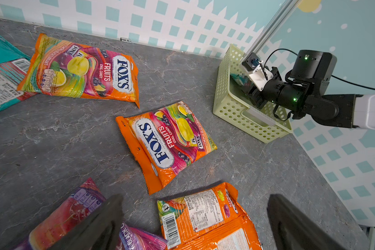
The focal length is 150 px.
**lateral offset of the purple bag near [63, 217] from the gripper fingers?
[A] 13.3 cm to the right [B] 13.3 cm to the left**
[B] 13.3 cm to the left

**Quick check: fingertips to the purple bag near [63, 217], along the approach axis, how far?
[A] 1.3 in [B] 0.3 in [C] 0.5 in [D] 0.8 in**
[A] 1.3 in

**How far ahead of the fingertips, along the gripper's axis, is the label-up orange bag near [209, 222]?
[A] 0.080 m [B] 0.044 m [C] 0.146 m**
[A] 0.080 m

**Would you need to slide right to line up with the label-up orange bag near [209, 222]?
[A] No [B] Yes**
[B] Yes

